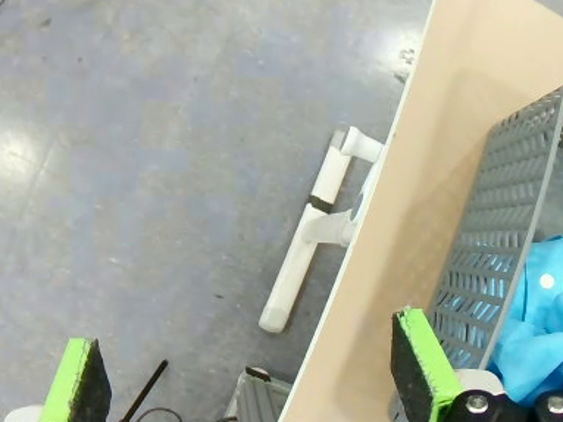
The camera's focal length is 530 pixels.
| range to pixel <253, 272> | 4.2 ft |
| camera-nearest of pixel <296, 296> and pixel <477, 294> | pixel <477, 294> |
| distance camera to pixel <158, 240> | 4.1 ft |
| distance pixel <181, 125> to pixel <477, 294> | 3.4 ft |
